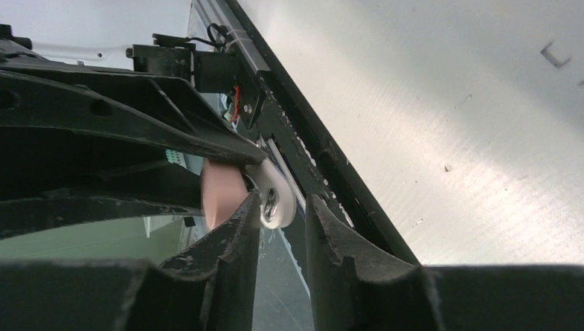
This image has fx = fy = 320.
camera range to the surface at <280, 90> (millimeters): 421
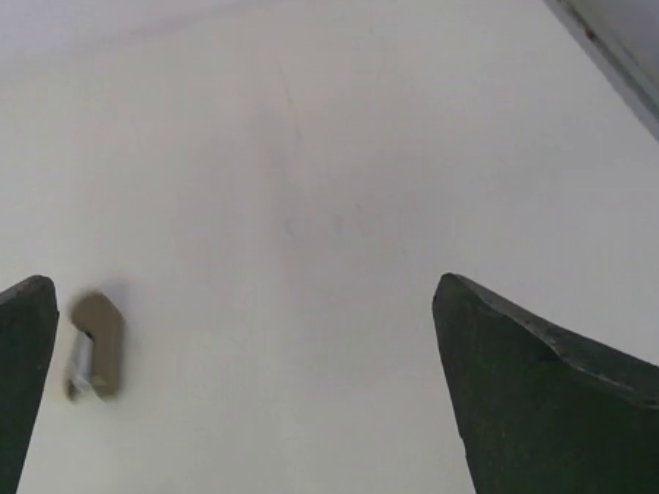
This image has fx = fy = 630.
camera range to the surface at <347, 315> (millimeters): 368
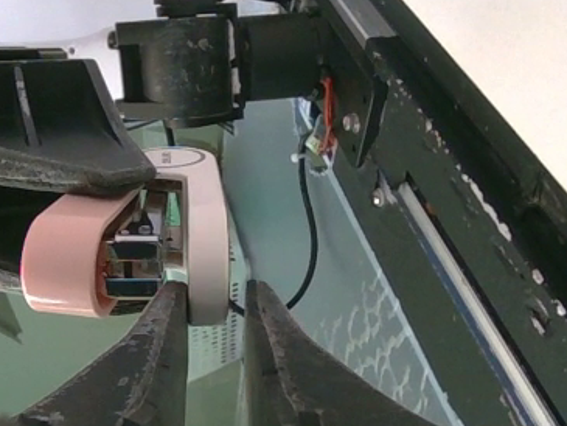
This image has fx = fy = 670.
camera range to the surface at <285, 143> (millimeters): 638
